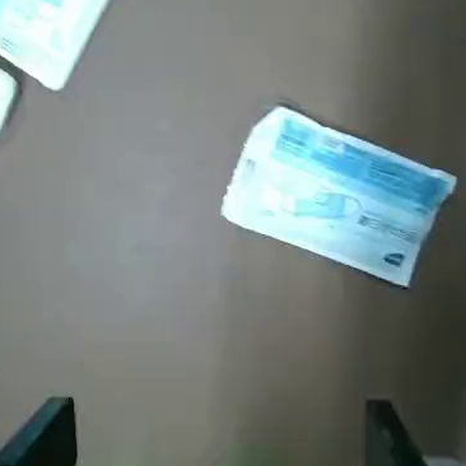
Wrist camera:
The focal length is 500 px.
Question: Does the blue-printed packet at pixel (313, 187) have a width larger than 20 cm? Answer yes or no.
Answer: no

